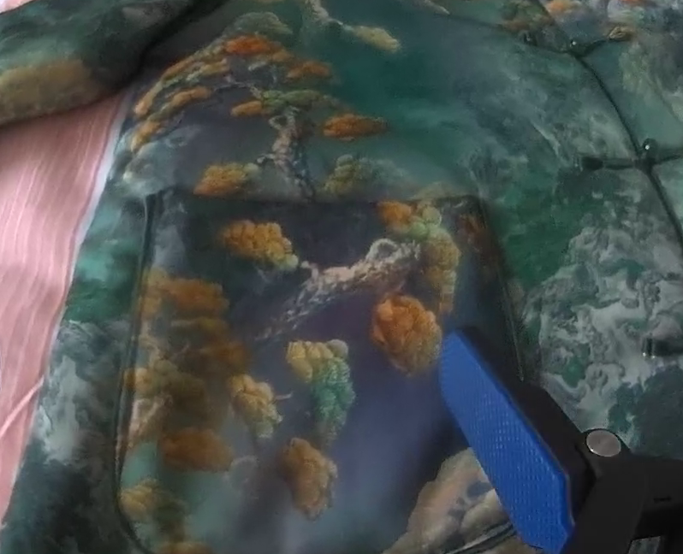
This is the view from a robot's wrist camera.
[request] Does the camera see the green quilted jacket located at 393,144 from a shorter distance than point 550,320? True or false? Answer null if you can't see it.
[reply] false
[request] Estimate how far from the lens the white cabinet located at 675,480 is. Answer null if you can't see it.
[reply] null
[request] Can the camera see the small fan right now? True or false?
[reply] false
